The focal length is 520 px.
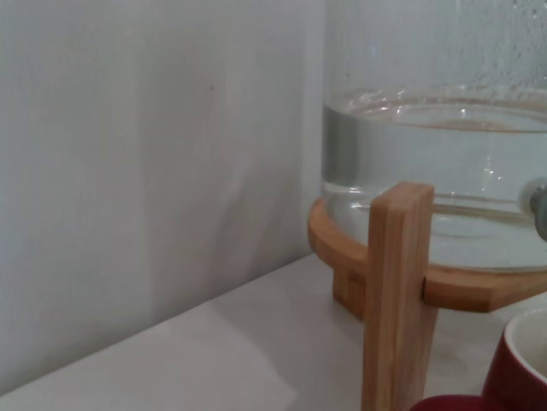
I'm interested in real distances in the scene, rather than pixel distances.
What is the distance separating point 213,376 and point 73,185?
0.148m

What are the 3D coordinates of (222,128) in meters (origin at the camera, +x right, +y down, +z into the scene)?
(-0.034, -0.061, 0.395)

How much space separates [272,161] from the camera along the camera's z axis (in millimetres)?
443

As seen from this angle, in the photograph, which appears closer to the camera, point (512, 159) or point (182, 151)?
point (512, 159)

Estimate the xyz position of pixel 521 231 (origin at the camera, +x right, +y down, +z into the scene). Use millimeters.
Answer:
(114, 11, 236)

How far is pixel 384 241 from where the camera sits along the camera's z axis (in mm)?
199

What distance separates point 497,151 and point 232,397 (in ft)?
0.654

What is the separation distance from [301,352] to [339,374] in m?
0.032

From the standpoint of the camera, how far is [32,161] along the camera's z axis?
12.04 inches

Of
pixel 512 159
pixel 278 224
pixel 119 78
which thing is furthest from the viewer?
pixel 278 224

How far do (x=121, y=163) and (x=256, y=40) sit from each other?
139mm

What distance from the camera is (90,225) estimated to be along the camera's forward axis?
1.128 ft

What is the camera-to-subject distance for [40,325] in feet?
1.122

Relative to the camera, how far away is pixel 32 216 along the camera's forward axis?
316 mm

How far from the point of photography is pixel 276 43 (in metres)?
0.407

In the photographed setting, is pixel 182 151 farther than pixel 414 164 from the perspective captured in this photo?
Yes

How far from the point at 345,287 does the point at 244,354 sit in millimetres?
94

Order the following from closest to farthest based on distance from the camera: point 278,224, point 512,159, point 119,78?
point 512,159
point 119,78
point 278,224

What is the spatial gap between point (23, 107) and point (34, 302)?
12.4 centimetres

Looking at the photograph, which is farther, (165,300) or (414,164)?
(165,300)

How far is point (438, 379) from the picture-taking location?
321 mm

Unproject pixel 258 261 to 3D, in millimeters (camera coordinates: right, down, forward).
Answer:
(-8, 48, 466)

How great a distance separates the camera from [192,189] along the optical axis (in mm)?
393
